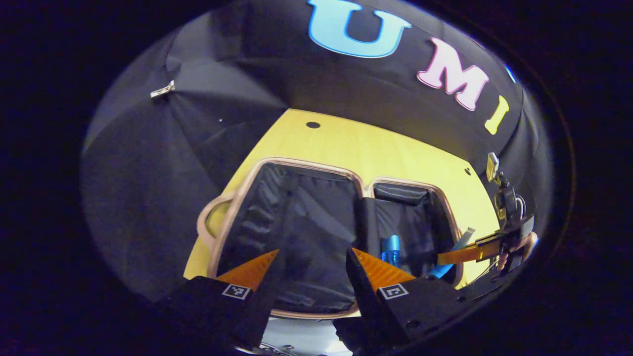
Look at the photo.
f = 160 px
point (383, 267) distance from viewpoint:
96 millimeters
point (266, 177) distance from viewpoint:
317 millimeters
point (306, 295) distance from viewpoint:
187 millimeters
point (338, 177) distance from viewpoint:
348 millimeters
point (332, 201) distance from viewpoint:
315 millimeters
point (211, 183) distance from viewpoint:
520 millimeters
